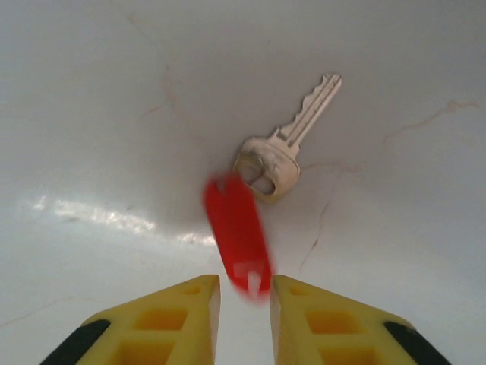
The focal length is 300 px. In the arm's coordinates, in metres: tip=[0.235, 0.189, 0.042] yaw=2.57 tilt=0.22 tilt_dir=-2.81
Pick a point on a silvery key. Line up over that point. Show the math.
Silvery key: at (292, 145)
Spot straight below the gripper: (239, 263)
Gap right in the image ≈ 0.022 m
Gap up in the image ≈ 0.040 m
Image right, in the arm's axes = (cos(yaw), sin(yaw)) = (cos(2.57), sin(2.57)) = (-0.841, 0.541)
Image up, in the arm's axes = (-sin(yaw), cos(yaw)) = (-0.541, -0.841)
Move = gap right · image right + gap up · image up = 0.022 · (-0.841, 0.541) + 0.040 · (-0.541, -0.841) = (-0.040, -0.022) m
Target = tip + move = (0.235, 0.189) + (-0.040, -0.022) = (0.195, 0.167) m
Distance to move = √((-0.040)² + (-0.022)²) = 0.046 m
Lined up before moving (within 0.02 m)? 0.046 ≥ 0.02, so no
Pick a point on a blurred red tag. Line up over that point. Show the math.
Blurred red tag: at (237, 232)
Spot straight below the gripper: (239, 263)
Gap right in the image ≈ -0.001 m
Gap up in the image ≈ 0.010 m
Image right, in the arm's axes = (cos(yaw), sin(yaw)) = (cos(2.57), sin(2.57)) = (-0.841, 0.541)
Image up, in the arm's axes = (-sin(yaw), cos(yaw)) = (-0.541, -0.841)
Move = gap right · image right + gap up · image up = -0.001 · (-0.841, 0.541) + 0.010 · (-0.541, -0.841) = (-0.005, -0.009) m
Target = tip + move = (0.235, 0.189) + (-0.005, -0.009) = (0.230, 0.180) m
Distance to move = √((-0.005)² + (-0.009)²) = 0.010 m
Lined up before moving (within 0.02 m)? 0.010 < 0.02, so yes
